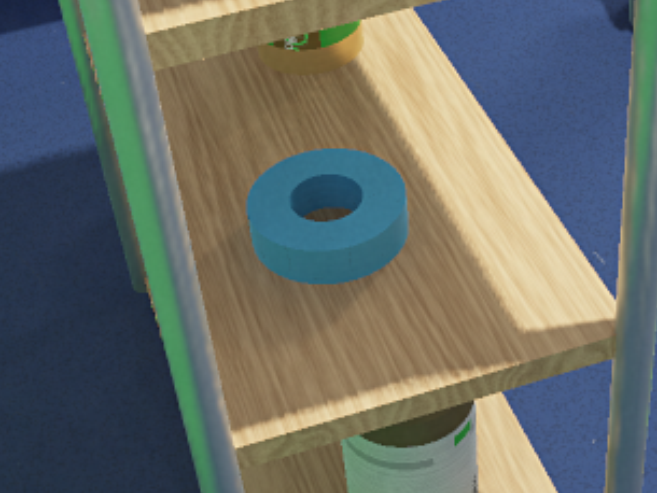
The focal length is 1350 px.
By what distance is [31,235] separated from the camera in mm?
920

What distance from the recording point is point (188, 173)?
24.98 inches

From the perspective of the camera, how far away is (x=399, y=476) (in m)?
0.631

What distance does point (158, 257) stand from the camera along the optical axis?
0.428 metres

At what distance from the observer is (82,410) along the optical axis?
79.5 centimetres

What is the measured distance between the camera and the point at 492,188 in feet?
1.986

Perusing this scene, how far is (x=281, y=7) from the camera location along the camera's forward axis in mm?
393

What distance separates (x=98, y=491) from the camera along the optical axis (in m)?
0.748

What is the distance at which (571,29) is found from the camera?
41.19 inches
